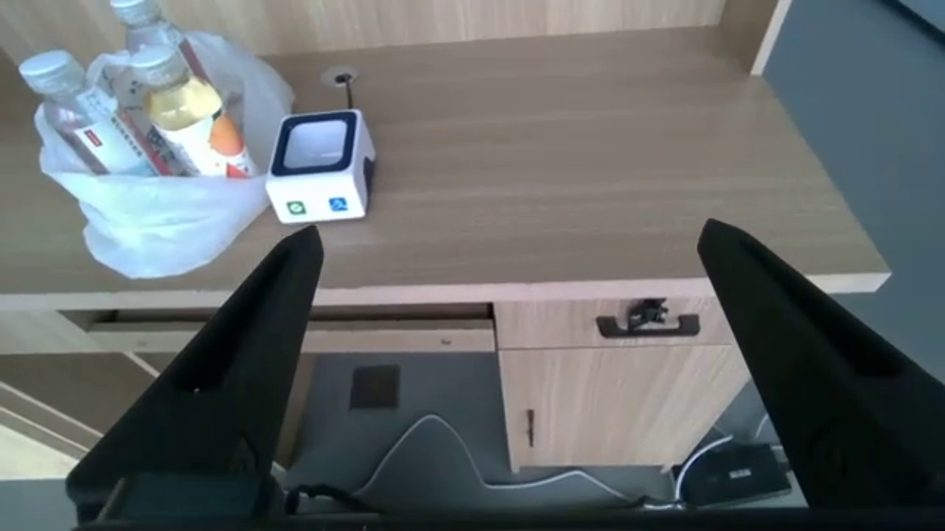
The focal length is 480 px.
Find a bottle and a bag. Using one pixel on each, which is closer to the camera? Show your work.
Bottle: at (86, 118), depth ≈ 40.7 cm
Bag: at (166, 220), depth ≈ 45.1 cm
Compare the depths: 40.7 < 45.1
Closer to the camera: bottle
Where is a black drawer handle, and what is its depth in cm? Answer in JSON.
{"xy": [644, 314], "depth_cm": 50.1}
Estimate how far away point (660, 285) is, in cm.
44.9
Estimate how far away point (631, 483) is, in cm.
101.8
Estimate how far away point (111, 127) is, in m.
0.426
